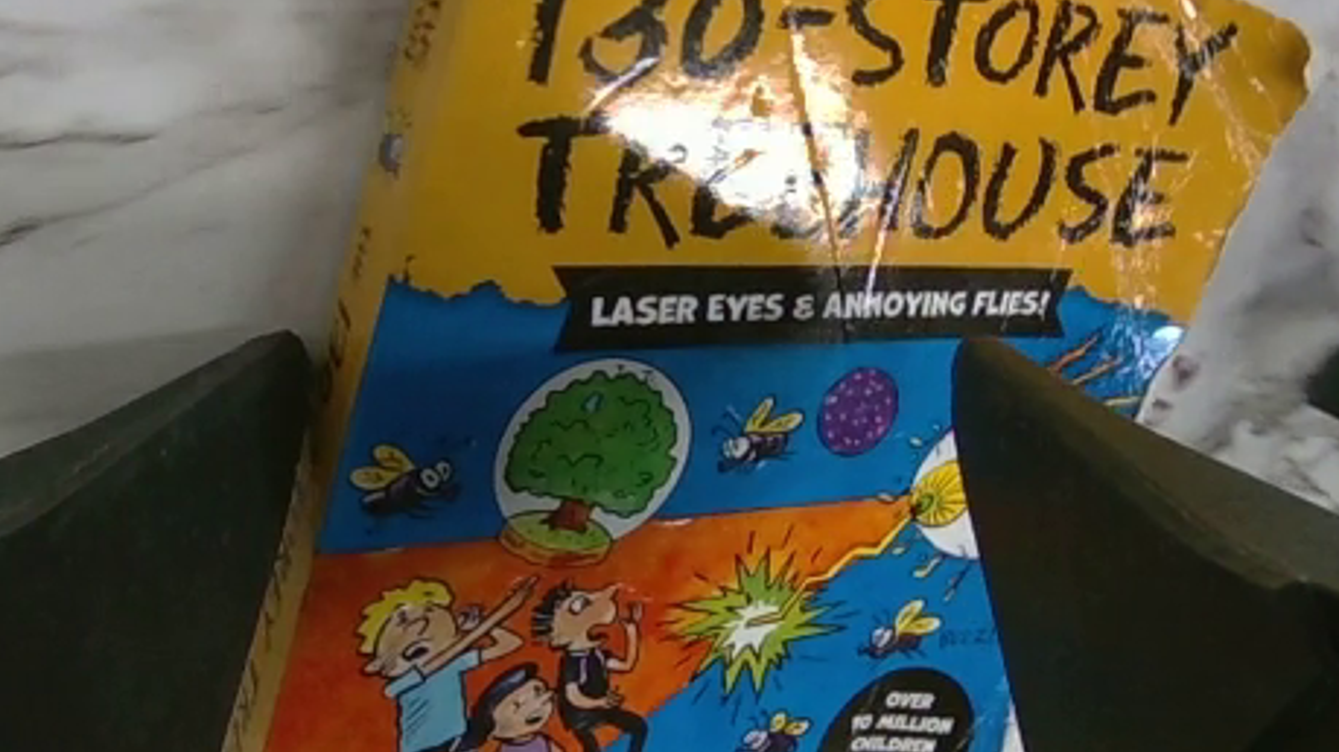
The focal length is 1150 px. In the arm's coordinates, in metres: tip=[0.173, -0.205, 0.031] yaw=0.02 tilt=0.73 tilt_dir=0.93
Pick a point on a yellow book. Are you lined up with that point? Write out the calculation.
Yellow book: at (771, 115)
Where the gripper would land if it went straight down: (623, 362)
Error right in the picture ≈ 0.021 m
Error up in the picture ≈ 0.031 m
Picture right, in the arm's axes = (cos(yaw), sin(yaw)) = (cos(0.02), sin(0.02)) = (1.000, 0.020)
Picture up, in the arm's axes = (-sin(yaw), cos(yaw)) = (-0.020, 1.000)
Move = error right × picture right + error up × picture up = 0.021 × (1.000, 0.020) + 0.031 × (-0.020, 1.000) = (0.020, 0.031) m
Target = tip + move = (0.173, -0.205) + (0.020, 0.031) = (0.193, -0.174) m
Length of the move = √(0.020² + 0.031²) = 0.037 m
Lined up (within 0.02 m)? 0.037 ≥ 0.02, so no
